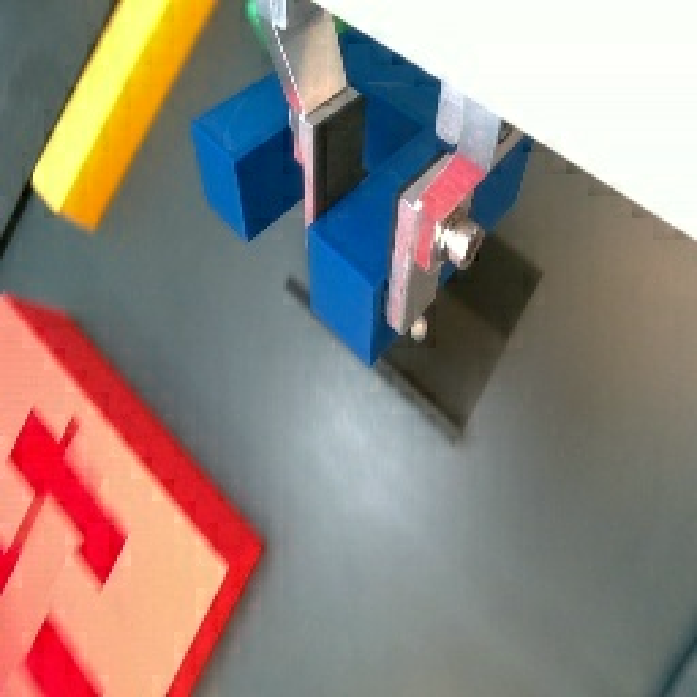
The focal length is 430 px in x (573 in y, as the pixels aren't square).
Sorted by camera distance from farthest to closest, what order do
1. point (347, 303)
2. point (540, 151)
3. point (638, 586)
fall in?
point (540, 151)
point (638, 586)
point (347, 303)

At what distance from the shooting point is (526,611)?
0.823 feet

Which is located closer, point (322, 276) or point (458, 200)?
point (458, 200)

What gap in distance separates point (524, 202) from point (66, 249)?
36.7 centimetres

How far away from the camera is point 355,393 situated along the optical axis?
0.951 ft

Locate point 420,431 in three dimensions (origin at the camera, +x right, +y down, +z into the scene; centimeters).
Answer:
(5.2, 3.9, 27.7)

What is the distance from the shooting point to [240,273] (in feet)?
1.051

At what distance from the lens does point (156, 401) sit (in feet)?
1.078

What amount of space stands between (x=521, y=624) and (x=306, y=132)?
0.240m

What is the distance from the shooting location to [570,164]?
26.8 centimetres

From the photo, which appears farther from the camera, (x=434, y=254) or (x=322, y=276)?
(x=322, y=276)

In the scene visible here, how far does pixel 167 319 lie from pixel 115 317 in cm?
5.0

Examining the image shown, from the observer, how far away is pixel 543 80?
6.4 centimetres

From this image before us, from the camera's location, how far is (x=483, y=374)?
0.264 meters

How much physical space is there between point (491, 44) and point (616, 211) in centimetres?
24.3

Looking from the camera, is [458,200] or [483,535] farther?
[483,535]

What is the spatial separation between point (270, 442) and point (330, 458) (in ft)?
0.147

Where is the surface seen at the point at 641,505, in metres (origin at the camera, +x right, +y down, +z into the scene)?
(0.172, 0.066, 0.241)

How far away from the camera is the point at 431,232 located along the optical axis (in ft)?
0.380

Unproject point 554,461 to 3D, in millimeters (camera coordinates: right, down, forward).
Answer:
(129, 50, 255)

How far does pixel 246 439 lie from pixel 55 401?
12.9 cm

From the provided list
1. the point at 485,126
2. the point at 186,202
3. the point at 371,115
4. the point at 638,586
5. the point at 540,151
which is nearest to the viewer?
the point at 485,126

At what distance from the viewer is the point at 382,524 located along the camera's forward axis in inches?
10.91
